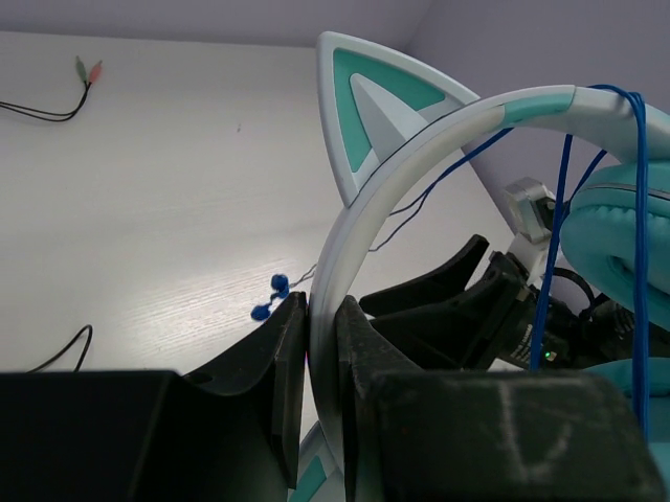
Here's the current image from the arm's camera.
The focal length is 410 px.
depth diff pixel (151, 322) - pixel (385, 134) (centimetres): 32.9
depth diff pixel (498, 317) - pixel (585, 250) (centimetres): 12.1
depth diff pixel (324, 166) - the pointed cat ear near (366, 105) (centimetres): 54.1
depth diff pixel (91, 345) - the pale headband near (419, 157) (centimetres): 29.8
pixel (2, 317) camera distance (centimetres): 40.1
